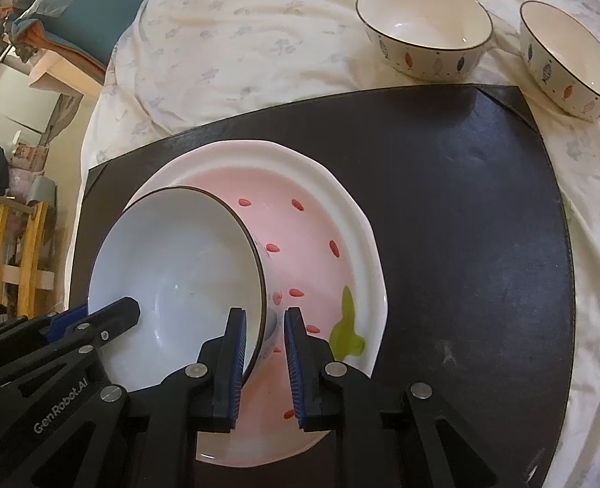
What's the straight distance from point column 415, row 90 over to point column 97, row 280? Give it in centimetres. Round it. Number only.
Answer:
26
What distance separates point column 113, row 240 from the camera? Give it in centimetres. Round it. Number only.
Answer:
13
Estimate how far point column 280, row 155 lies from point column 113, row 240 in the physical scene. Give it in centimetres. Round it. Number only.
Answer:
11
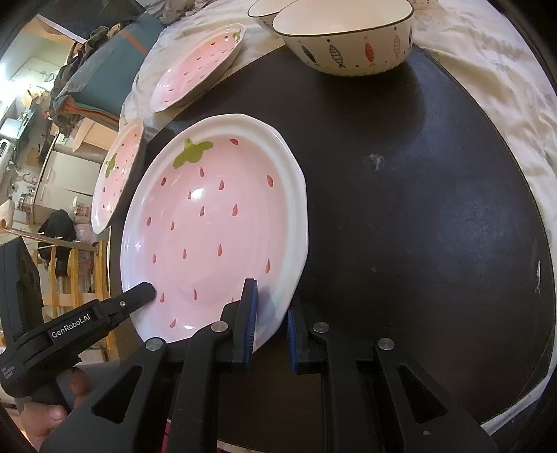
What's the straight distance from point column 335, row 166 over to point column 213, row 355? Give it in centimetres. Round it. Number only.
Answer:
12
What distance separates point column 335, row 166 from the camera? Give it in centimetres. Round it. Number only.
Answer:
13
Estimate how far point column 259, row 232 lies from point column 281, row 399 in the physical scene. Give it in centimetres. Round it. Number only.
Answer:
12
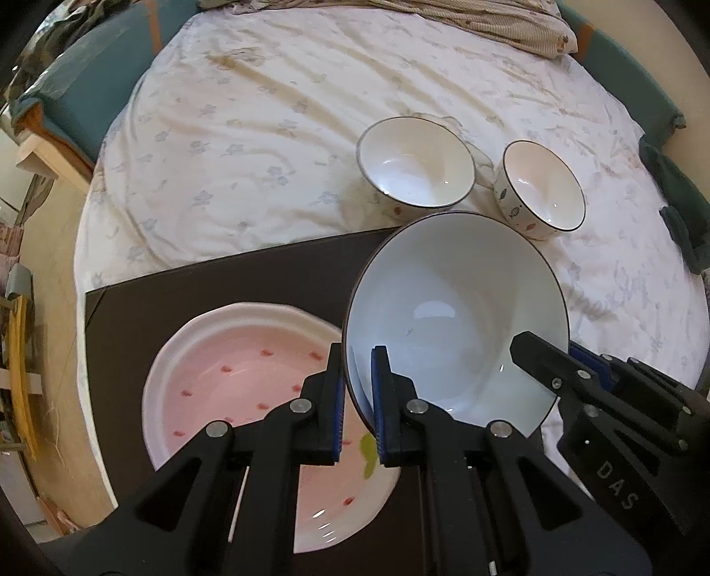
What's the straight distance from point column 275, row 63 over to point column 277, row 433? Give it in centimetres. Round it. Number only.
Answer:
49
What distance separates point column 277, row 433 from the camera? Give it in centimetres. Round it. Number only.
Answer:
6
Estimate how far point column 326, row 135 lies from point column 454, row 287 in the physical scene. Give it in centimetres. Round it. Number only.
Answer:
24
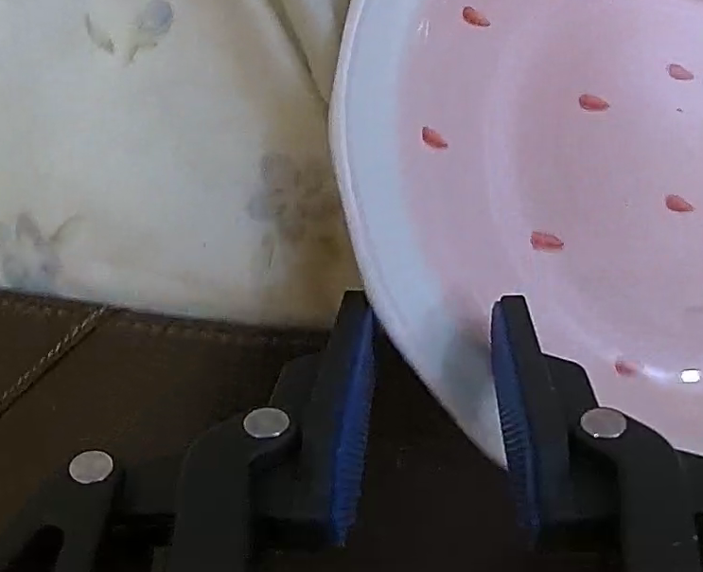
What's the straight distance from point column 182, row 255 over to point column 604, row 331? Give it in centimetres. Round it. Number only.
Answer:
11
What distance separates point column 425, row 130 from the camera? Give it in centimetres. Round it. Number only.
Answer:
13
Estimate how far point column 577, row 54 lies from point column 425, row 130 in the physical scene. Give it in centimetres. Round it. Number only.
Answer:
5
